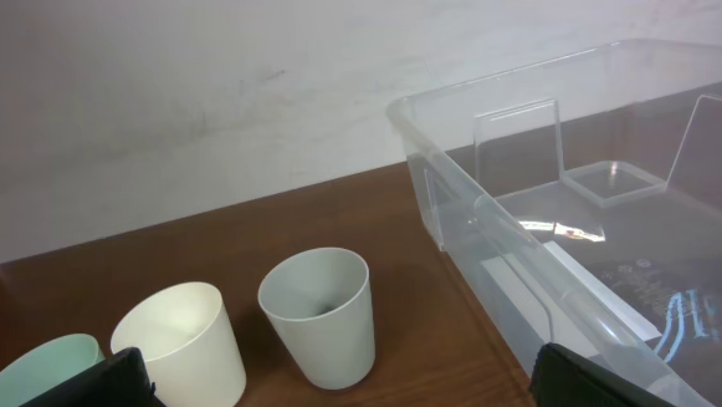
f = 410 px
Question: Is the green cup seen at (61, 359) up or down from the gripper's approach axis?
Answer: Down.

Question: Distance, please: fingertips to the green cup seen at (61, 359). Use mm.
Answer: About 285 millimetres.

